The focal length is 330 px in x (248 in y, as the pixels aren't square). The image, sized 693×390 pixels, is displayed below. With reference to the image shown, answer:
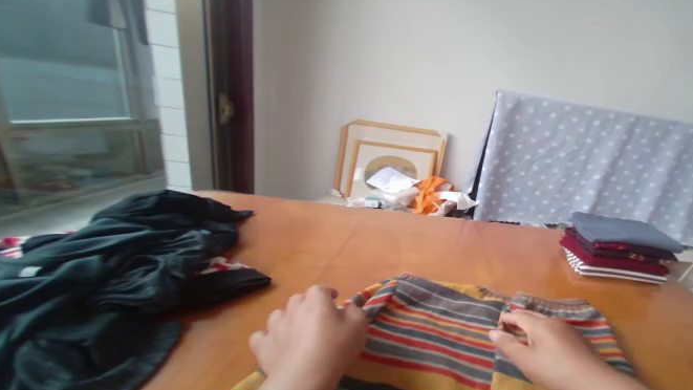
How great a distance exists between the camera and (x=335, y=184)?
1.822m

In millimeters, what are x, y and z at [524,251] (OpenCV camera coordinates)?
(401, 176, 691)

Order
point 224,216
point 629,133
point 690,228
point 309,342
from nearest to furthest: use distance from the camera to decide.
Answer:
point 309,342 < point 224,216 < point 629,133 < point 690,228

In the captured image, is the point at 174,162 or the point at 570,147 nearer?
the point at 570,147

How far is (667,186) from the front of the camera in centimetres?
119.1

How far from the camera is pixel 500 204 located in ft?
4.523

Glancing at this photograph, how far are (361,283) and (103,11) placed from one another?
250.5 centimetres

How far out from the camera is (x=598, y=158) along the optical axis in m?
1.198

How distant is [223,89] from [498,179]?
111.0 centimetres

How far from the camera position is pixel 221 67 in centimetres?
137.4

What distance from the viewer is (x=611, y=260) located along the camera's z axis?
52.3 cm

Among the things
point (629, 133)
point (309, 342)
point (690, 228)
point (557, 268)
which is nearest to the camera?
point (309, 342)

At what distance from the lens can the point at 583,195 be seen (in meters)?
1.275

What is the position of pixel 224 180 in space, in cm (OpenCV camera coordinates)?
(-45.2, -8.0, 161.9)

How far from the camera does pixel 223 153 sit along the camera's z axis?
153.4cm

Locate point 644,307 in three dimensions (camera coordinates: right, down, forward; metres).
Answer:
(0.535, 0.282, 0.476)

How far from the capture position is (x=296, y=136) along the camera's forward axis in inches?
73.12

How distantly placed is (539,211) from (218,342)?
1342mm

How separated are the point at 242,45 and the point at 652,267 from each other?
5.090 ft

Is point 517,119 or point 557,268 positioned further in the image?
point 517,119

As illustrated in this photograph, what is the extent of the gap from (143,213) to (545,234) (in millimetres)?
820

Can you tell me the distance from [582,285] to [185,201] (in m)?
0.792

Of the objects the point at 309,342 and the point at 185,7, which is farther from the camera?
the point at 185,7
